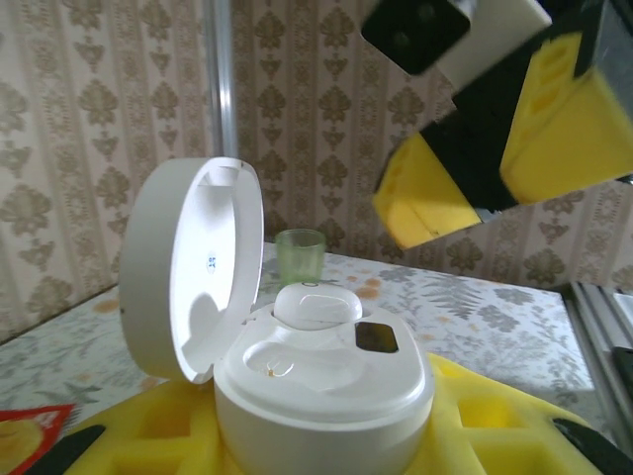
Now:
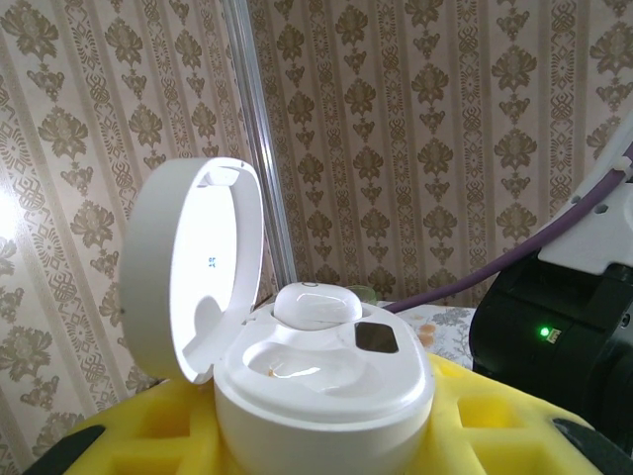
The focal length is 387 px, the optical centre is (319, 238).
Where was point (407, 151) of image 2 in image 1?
[378, 97]
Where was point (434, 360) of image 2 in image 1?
on the gripper
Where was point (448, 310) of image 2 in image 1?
[395, 268]
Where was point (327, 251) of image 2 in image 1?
[278, 196]
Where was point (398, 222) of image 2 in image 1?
[356, 172]
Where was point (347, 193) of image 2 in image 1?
[307, 135]
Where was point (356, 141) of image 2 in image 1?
[325, 78]
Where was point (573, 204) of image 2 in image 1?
moved
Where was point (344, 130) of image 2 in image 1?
[314, 64]
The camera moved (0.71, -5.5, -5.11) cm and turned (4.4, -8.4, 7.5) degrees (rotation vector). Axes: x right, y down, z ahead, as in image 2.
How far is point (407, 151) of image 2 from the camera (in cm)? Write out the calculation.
In image 1: (378, 97)
Lens distortion: small
Corrected for the turn = (378, 97) rotated by (-4.4, 8.4, -7.5) degrees = (418, 116)
Disparity in y = 116 - 151 = -35 px
Pixels from centre = 116 - 238 = -122 px
Depth = (focal length * move down - pixels from centre * move ahead) / disparity = (387 * (-5.5) - (-122) * (-5.11)) / (-35) = (-2128.5 - 623.42) / (-35) = -2751.92 / (-35) = 78.6 cm
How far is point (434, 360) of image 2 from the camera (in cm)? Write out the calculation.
In image 1: it moves with the camera, so can't triangulate
Depth by eye ≈ 8.0 cm
